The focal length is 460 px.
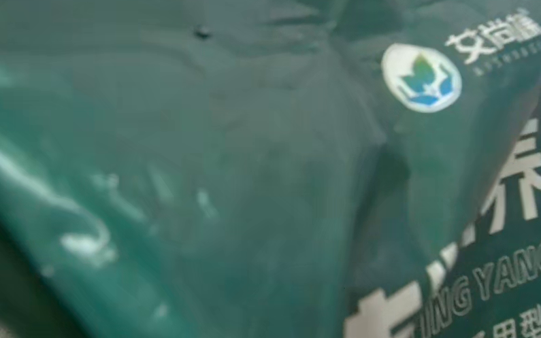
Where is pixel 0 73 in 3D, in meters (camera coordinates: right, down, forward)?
(-0.029, -0.009, 0.052)

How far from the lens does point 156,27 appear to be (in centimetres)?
6.2

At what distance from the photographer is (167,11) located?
0.211 ft

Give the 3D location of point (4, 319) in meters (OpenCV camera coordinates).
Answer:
(-0.030, 0.016, 0.054)

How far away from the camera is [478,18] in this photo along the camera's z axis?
10.0 cm

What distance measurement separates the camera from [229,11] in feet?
0.243

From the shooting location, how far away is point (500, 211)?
10.2 cm

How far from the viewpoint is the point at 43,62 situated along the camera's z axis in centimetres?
5.3

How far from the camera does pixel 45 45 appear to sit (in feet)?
0.177

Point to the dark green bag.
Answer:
[154,79]

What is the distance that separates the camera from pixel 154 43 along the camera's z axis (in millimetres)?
61
